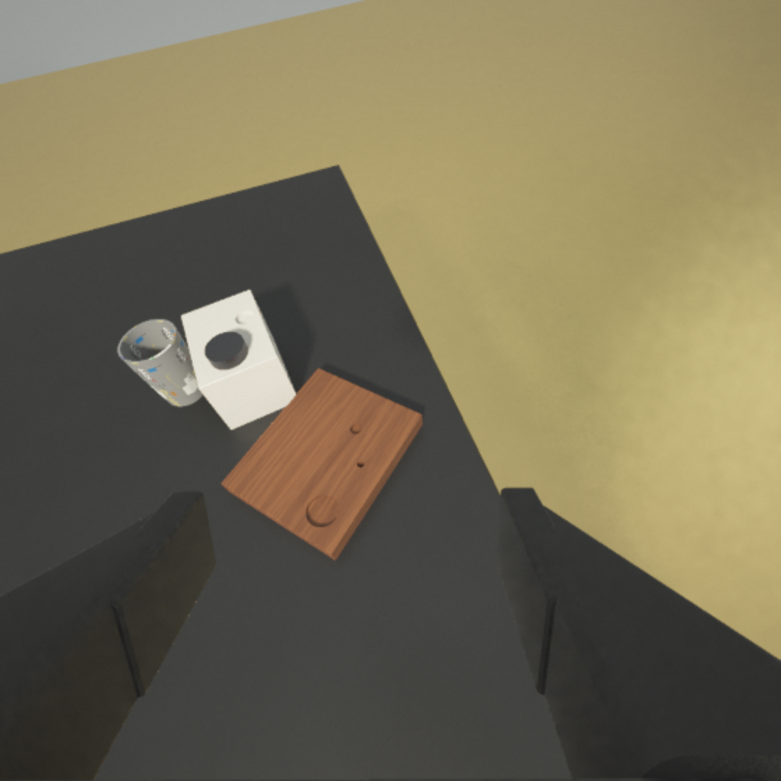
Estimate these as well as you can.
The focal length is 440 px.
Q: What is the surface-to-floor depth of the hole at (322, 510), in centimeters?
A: Approx. 0.4 cm
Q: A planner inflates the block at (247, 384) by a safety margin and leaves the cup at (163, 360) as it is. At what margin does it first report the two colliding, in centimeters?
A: Approx. 0.6 cm
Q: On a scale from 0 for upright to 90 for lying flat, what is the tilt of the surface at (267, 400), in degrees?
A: Approx. 0°
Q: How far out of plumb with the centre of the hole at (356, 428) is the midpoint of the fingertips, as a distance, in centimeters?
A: Approx. 17.2 cm
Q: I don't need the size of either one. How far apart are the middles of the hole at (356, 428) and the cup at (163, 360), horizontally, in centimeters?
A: Approx. 19.6 cm
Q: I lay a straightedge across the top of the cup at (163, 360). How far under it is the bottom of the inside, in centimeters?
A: Approx. 6.8 cm
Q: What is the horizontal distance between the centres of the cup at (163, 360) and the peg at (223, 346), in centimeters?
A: Approx. 8.0 cm
